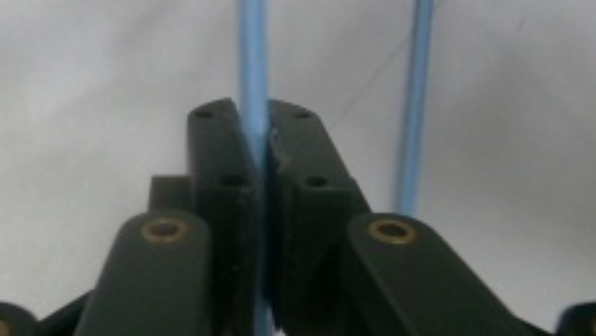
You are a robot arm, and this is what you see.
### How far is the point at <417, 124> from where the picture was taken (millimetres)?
From the viewpoint of this photo, the point at <417, 124> is 167 millimetres away.

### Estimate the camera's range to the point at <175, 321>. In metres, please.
The point at <175, 321> has a depth from the camera of 0.060 metres.

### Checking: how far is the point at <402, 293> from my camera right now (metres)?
In this image, the depth of the point at <402, 293> is roughly 0.069 metres.

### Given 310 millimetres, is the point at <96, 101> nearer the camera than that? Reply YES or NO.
YES

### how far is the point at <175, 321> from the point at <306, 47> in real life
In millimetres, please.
The segment joining the point at <306, 47> and the point at <175, 321> has a length of 111 millimetres.

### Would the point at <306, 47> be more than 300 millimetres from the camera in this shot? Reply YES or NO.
NO

